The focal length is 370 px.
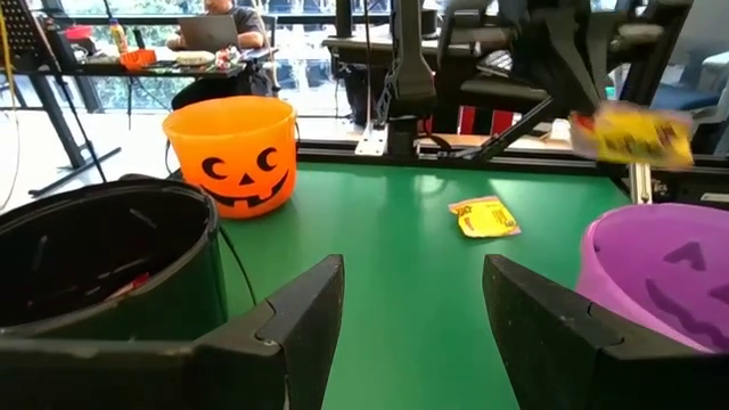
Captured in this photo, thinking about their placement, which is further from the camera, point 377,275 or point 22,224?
point 377,275

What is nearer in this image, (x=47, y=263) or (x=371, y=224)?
(x=47, y=263)

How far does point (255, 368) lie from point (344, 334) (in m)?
0.319

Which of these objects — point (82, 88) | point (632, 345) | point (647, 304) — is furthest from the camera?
point (82, 88)

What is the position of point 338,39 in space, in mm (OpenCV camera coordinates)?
(-84, -492, 1068)

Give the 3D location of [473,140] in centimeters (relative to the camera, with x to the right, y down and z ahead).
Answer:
(21.6, -13.9, 75.5)

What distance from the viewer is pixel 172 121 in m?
0.489

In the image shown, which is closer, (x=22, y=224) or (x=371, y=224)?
(x=22, y=224)

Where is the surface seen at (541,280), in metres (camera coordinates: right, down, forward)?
(0.040, 0.017, 0.085)

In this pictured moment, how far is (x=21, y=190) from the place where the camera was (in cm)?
241.0

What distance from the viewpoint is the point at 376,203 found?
556mm

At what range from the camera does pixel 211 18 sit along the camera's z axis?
2046 mm

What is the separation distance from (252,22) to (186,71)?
726mm

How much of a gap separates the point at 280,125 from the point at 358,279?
0.711 ft

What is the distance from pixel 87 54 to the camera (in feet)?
6.690

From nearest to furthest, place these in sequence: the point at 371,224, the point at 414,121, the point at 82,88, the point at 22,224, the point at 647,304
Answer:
the point at 22,224, the point at 647,304, the point at 371,224, the point at 414,121, the point at 82,88

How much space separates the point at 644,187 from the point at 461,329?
15.95 inches

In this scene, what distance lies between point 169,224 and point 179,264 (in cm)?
13.9

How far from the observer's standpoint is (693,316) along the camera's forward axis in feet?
1.062

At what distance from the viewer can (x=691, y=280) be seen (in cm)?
31.7

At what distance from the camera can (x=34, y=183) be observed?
2488mm

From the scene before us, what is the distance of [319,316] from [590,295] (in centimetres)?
23.0

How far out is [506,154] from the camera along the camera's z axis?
2.201 ft
